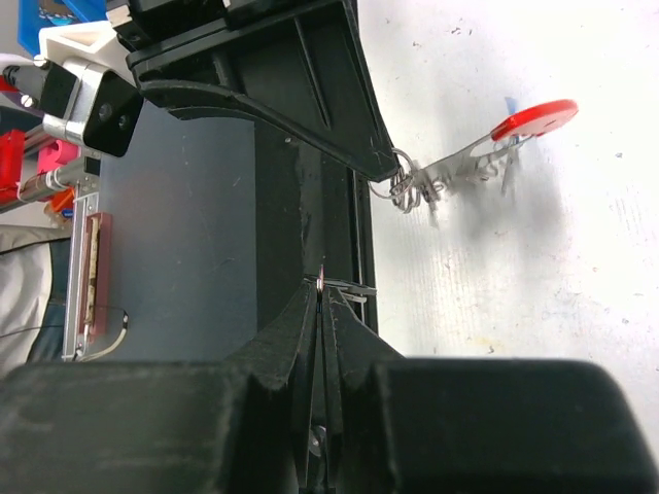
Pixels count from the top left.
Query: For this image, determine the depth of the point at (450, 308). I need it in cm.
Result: Approximately 37.6 cm.
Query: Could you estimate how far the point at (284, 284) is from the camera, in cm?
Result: It's 47.8 cm away.
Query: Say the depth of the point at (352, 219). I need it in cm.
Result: It's about 44.4 cm away.
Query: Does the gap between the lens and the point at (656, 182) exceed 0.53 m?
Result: nope
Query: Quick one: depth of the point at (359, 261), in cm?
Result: Depth: 43.2 cm.
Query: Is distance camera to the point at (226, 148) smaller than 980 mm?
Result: yep
